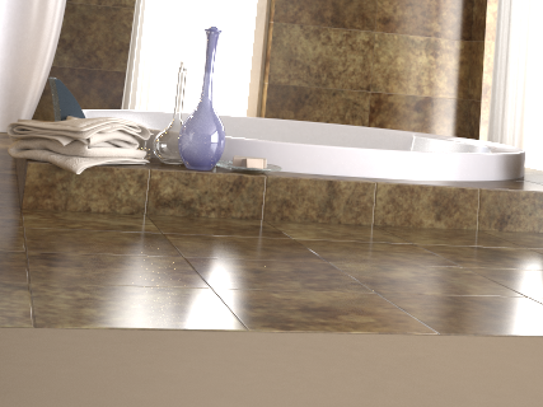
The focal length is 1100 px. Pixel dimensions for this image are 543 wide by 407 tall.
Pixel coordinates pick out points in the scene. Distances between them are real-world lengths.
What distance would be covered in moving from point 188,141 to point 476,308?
4.06 feet

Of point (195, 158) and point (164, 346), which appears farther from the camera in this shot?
point (195, 158)

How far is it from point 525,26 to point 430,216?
2883mm

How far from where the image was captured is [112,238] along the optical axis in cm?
274

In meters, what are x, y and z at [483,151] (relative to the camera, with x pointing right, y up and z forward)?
(0.84, 0.19, 4.43)

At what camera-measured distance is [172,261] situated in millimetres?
2497

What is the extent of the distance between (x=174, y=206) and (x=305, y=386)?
1646 millimetres

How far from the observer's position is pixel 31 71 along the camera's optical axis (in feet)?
19.1

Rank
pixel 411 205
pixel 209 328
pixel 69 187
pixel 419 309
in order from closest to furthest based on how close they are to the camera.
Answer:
pixel 209 328
pixel 419 309
pixel 69 187
pixel 411 205

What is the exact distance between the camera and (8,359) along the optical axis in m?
1.65

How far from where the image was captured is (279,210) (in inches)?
130

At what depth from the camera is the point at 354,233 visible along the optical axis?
10.4 feet

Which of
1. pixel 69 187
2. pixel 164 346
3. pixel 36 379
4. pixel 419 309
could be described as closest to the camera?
pixel 36 379

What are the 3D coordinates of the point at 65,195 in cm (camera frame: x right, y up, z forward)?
(-56, 3, 315)

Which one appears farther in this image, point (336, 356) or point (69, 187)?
point (69, 187)

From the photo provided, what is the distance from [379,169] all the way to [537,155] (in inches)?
132

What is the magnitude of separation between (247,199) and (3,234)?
2.65ft

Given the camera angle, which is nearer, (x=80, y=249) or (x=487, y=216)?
(x=80, y=249)

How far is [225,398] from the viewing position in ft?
5.05

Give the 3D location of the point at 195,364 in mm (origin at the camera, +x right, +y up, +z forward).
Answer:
(-105, -215, 1691)

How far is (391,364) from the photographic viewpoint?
1773 mm

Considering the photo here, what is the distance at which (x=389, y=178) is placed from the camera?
350cm

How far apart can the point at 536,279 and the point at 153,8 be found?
13.3ft
